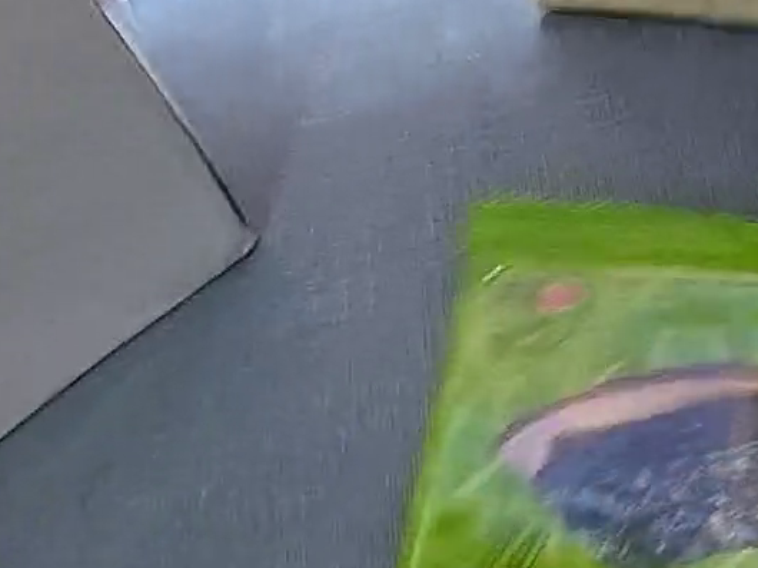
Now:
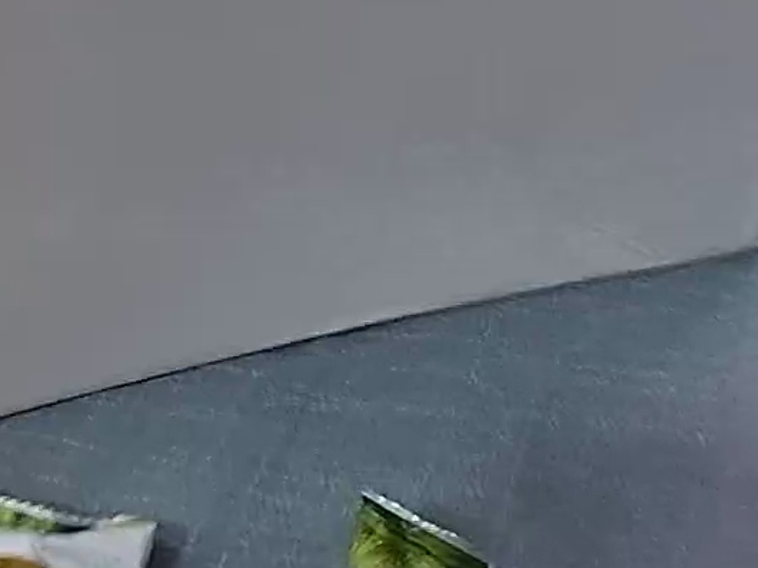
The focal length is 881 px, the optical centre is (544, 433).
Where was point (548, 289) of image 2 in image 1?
[77, 378]
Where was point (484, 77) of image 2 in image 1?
out of view
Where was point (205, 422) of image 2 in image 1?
out of view
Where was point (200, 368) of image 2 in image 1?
out of view
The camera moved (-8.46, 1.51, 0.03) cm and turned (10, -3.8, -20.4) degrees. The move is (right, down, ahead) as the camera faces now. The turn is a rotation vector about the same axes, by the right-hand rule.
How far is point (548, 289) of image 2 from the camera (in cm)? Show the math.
Same point in image 1: (77, 378)
Lens distortion: too large to triangulate
Estimated depth ≈ 17.8 cm
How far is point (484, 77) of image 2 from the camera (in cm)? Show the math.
Same point in image 1: out of view, so can't triangulate
Estimated depth ≈ 13.5 cm
